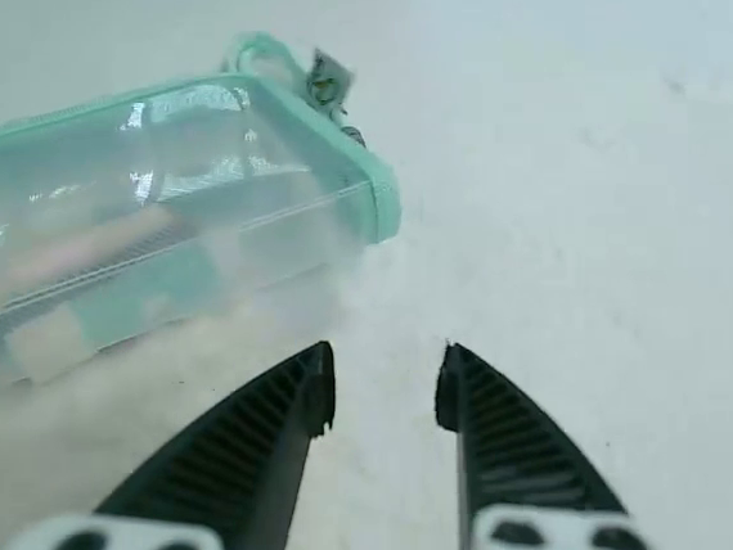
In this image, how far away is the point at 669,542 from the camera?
0.18 m

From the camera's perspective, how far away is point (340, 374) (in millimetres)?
205

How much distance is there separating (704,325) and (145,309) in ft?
0.70

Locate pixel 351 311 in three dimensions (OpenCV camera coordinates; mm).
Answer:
(-6, 14, 220)

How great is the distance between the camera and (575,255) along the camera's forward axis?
245 mm

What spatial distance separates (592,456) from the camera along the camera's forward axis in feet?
0.65

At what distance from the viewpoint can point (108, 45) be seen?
29.8 centimetres

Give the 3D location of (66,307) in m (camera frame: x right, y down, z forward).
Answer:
(-0.103, 0.011, 0.201)

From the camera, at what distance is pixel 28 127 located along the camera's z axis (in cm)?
24.5

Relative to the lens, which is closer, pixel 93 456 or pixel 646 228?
pixel 93 456

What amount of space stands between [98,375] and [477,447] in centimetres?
14.8

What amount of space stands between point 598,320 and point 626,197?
73mm

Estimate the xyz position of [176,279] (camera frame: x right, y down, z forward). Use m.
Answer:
(-0.068, 0.002, 0.208)

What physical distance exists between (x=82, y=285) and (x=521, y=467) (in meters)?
0.17

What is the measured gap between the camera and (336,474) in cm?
18.5

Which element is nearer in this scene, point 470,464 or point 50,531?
point 50,531

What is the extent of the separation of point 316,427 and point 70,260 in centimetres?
14.5

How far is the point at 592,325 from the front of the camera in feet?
0.74

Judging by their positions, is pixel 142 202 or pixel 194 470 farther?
pixel 142 202

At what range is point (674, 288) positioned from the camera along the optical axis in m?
0.24

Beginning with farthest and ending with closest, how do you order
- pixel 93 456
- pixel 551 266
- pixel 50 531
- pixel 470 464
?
pixel 551 266, pixel 93 456, pixel 470 464, pixel 50 531

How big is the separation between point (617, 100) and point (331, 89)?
0.16 meters

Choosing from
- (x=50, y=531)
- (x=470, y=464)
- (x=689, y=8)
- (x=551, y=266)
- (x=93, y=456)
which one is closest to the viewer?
(x=50, y=531)
